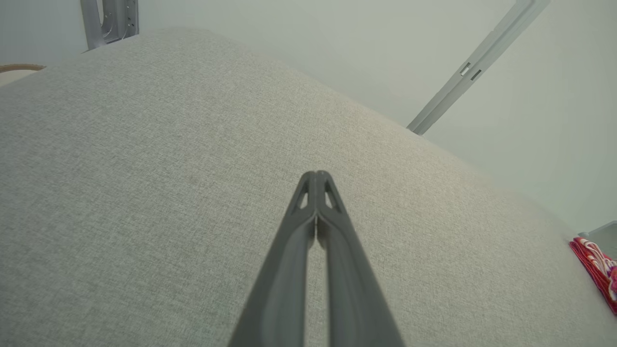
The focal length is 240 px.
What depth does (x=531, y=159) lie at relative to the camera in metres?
0.765

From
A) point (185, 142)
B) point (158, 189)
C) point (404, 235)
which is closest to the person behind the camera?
point (158, 189)

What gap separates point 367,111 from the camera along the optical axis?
0.451m

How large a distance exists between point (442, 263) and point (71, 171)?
1.165 ft

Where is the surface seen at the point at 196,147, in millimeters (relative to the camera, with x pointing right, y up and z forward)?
(-107, 17, 225)

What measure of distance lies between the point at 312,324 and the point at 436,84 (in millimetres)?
713

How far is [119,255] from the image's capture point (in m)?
0.146

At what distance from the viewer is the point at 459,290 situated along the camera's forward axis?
0.245 m

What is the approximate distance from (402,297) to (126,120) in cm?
30.2

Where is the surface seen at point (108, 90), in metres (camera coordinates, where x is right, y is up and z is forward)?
(-0.199, 0.074, 0.227)

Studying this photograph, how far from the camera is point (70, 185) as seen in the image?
0.524 ft

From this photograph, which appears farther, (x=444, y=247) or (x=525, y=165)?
(x=525, y=165)

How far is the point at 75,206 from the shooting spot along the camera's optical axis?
15.3 centimetres

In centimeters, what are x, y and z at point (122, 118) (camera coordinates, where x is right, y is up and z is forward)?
(-17.2, 4.3, 21.3)

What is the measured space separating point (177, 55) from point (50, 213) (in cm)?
24.7

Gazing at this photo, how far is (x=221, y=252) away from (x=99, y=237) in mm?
79

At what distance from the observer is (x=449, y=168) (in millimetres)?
427

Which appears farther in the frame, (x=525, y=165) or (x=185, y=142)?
(x=525, y=165)

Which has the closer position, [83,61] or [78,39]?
[83,61]

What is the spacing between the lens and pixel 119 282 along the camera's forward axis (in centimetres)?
13.8

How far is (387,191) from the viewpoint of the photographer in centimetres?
30.2

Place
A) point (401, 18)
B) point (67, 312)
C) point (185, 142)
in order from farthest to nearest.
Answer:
point (401, 18)
point (185, 142)
point (67, 312)

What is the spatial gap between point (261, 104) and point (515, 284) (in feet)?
1.357
